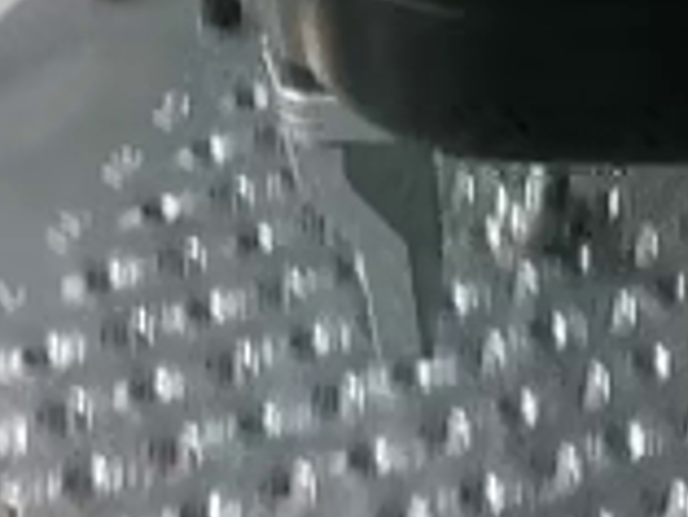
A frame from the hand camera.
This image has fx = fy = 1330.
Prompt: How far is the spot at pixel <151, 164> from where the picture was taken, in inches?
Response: That's 11.0 inches.

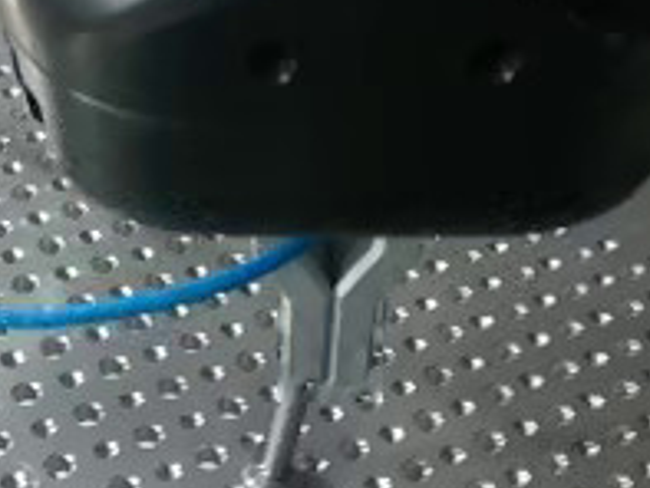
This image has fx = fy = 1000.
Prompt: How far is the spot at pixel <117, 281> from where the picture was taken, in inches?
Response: That's 13.3 inches.

